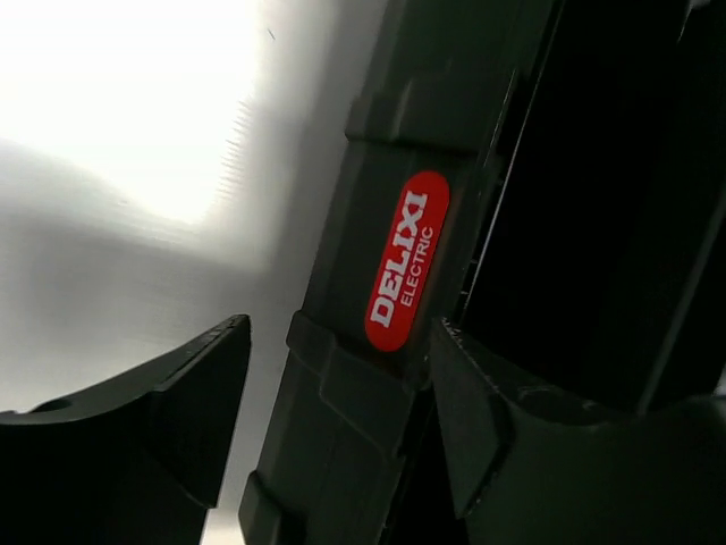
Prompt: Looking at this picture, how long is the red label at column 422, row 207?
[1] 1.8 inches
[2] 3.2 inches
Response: 2

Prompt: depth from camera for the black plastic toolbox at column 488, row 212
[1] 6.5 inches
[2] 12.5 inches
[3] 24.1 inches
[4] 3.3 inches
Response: 1

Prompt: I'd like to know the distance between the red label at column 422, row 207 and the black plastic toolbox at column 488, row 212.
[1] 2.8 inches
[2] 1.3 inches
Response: 2

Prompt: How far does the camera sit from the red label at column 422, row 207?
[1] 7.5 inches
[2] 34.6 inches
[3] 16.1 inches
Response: 1

